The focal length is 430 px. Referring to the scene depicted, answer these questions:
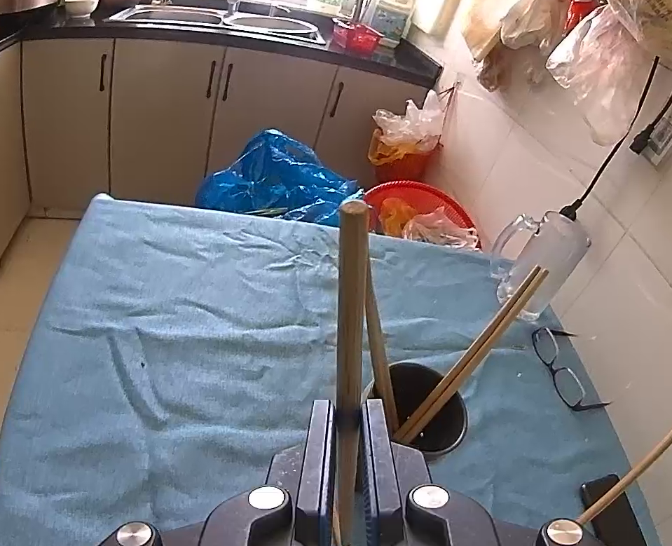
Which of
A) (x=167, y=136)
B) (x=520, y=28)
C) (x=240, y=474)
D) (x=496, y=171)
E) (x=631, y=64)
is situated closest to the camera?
(x=240, y=474)

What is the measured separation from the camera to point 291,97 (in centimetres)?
133.2

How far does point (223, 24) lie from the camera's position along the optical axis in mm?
1259

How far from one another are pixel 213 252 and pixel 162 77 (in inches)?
39.51

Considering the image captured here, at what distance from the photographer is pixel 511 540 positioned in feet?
0.213

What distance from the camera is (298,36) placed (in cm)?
129.8

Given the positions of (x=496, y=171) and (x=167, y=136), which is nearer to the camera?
(x=496, y=171)

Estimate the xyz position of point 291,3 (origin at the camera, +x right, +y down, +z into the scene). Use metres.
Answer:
(-0.194, -1.154, 1.576)

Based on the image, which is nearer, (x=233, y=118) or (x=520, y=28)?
(x=520, y=28)

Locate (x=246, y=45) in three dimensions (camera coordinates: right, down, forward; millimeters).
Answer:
(-281, -710, 1194)

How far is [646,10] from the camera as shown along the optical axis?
0.405 m

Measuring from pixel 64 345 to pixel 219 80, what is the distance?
1136 mm

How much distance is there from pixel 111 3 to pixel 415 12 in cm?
117.9

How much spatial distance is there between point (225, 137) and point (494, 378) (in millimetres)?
1214

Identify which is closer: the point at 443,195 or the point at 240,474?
the point at 240,474

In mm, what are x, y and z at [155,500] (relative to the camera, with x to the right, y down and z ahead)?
(-141, 173, 278)

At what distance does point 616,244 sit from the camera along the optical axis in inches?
25.62

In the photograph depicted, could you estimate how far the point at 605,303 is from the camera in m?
0.663

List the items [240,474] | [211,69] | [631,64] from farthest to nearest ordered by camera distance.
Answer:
[211,69]
[631,64]
[240,474]

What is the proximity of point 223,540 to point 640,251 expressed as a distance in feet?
2.494

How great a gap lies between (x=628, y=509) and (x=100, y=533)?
0.547 metres

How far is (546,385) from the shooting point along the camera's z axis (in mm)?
503

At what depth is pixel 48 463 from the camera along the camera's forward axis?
0.265m
